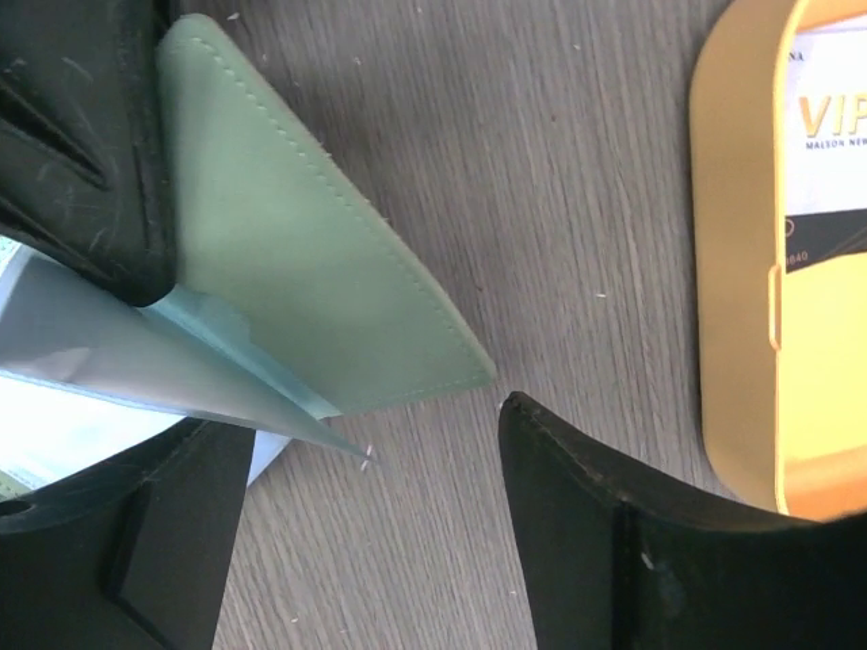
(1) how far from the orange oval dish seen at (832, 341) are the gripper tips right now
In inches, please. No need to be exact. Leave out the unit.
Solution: 7
